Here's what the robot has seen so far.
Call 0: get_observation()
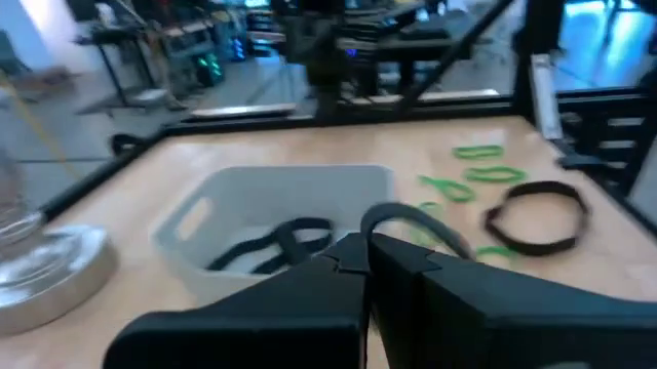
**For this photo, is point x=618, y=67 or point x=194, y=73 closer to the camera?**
point x=618, y=67

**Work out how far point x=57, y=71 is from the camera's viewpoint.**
approximately 3.84 m

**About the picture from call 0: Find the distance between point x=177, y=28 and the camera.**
approximately 3.97 m

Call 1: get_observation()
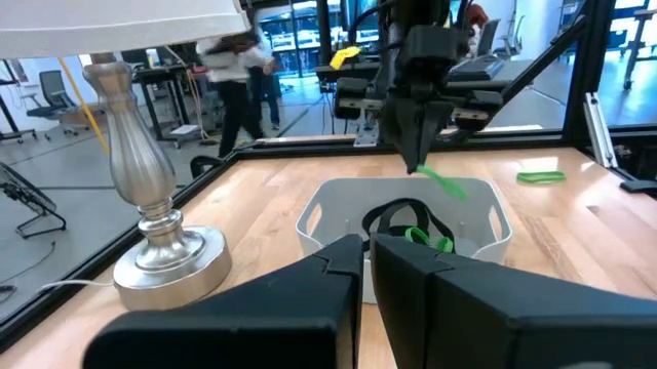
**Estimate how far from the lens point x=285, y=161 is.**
approximately 0.76 m

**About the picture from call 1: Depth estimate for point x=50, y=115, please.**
approximately 4.00 m

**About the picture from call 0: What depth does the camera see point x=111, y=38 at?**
approximately 3.61 m

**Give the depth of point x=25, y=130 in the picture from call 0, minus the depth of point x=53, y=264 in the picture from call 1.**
1.56 m

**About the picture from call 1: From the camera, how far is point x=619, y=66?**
approximately 3.92 m

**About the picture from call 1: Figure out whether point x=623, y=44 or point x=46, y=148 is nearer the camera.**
point x=623, y=44

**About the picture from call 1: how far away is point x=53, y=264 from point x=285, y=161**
approximately 2.09 m

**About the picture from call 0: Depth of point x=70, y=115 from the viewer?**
approximately 4.03 m

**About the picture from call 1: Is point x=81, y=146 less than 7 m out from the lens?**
yes

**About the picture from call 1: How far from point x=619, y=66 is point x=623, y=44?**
approximately 0.43 m

